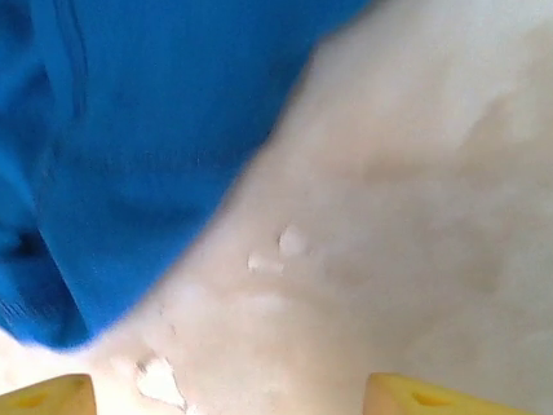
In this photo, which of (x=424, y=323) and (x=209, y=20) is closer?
(x=424, y=323)

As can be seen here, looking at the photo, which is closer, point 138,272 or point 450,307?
point 450,307

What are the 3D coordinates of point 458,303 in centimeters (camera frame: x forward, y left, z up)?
(12.0, -4.1, -2.2)

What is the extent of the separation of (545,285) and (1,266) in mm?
163

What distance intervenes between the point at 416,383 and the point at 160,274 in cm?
8.3

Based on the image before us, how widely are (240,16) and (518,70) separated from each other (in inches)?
2.82

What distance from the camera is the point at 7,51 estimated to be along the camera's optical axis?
0.589 feet

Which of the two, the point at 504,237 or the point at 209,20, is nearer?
the point at 504,237

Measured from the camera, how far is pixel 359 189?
0.433 ft

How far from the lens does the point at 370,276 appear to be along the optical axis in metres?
0.128

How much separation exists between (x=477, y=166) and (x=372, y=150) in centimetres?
2.5

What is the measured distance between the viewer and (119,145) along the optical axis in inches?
5.96

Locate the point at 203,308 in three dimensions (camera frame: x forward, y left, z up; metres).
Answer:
(0.144, 0.021, -0.029)

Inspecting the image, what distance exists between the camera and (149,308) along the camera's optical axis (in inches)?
5.96

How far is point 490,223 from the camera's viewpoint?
4.72 inches

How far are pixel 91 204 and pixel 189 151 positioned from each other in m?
0.036

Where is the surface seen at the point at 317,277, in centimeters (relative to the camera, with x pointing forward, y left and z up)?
(13.3, -1.0, -1.8)

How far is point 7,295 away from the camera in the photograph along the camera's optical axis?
0.548 feet

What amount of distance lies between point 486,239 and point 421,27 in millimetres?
55

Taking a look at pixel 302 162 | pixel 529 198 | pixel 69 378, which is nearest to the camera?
pixel 69 378

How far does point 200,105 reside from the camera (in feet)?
0.478

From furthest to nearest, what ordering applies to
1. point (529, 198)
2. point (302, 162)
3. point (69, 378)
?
point (302, 162) > point (529, 198) > point (69, 378)

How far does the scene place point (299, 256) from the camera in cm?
13.6
